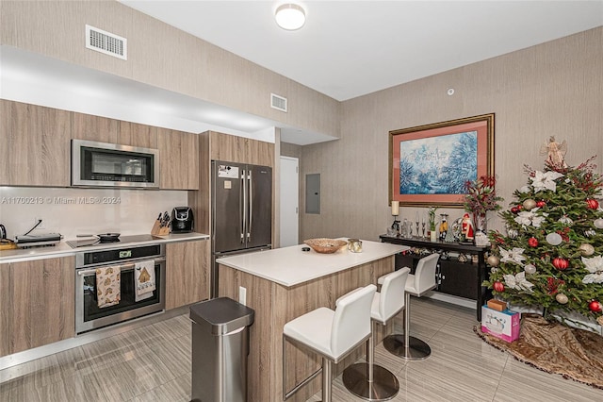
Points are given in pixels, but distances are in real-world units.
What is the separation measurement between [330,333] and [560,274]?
2.44 meters

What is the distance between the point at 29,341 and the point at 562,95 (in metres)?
5.71

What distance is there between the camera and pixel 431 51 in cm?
332

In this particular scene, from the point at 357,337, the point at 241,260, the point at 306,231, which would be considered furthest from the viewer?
the point at 306,231

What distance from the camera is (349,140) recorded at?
501cm

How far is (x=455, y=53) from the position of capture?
337 centimetres

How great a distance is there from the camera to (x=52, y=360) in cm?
244

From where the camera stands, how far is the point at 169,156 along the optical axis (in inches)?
136

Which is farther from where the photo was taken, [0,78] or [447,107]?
[447,107]

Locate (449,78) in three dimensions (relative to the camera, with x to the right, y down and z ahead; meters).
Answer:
(2.06, -1.69, 3.82)

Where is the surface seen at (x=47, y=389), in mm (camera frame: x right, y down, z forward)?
(-1911, 1414, 2072)

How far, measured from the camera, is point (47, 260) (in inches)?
94.7

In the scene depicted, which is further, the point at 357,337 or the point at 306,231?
the point at 306,231

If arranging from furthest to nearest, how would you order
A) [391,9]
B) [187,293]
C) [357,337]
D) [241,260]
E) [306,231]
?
[306,231]
[187,293]
[391,9]
[241,260]
[357,337]

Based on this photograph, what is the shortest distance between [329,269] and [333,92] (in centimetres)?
357

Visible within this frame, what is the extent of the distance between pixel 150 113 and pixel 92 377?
289 centimetres

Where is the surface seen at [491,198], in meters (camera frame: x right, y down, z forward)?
(2.34, -0.03, 3.39)

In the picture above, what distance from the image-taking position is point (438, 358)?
251 centimetres

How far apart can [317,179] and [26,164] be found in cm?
417

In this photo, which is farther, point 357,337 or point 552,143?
point 552,143

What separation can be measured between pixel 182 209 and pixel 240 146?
116 centimetres

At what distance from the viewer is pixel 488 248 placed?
324 centimetres

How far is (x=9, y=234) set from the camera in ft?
8.75
